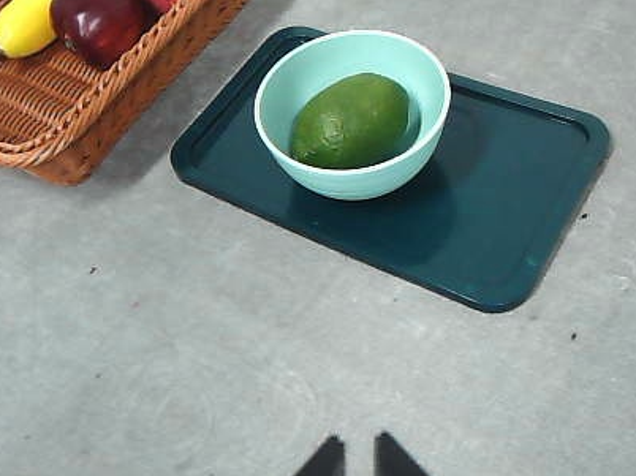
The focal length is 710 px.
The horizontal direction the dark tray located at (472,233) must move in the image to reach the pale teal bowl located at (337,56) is left.
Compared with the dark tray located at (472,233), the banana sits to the left in the photo.
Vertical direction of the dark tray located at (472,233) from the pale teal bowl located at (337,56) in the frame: down
